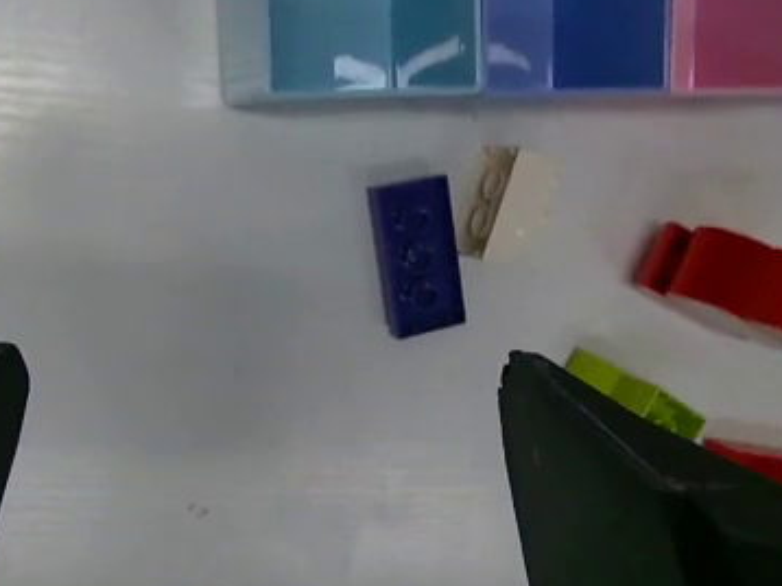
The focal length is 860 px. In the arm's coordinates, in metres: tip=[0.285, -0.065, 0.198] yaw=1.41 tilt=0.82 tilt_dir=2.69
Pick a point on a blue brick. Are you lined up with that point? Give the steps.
Blue brick: pixel (413, 228)
Where the gripper would land if lowered vertically: (129, 263)
Offset right in the picture ≈ 0.114 m
Offset up in the picture ≈ 0.012 m
Picture right, in the arm's axes = (cos(yaw), sin(yaw)) = (cos(1.41), sin(1.41)) = (0.160, 0.987)
Picture up, in the arm's axes = (-sin(yaw), cos(yaw)) = (-0.987, 0.160)
Move = offset right * picture right + offset up * picture up = 0.114 * (0.160, 0.987) + 0.012 * (-0.987, 0.160) = (0.006, 0.114) m
Goal = tip + move = (0.285, -0.065) + (0.006, 0.114) = (0.291, 0.049) m
Distance to move = sqrt(0.006^2 + 0.114^2) = 0.114 m
Lined up (within 0.02 m)? 0.114 >= 0.02, so no
